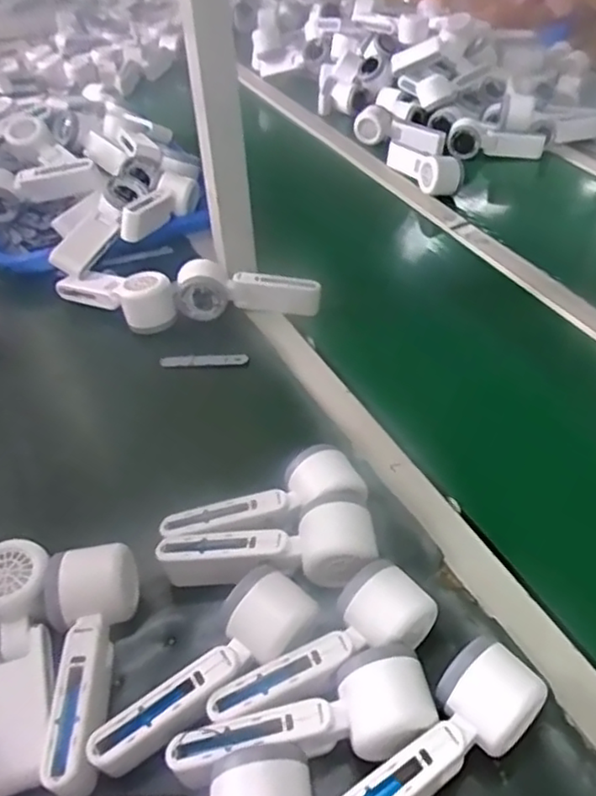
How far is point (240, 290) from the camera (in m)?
0.810
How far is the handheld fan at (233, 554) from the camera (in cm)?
54.3
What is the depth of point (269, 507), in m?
0.546
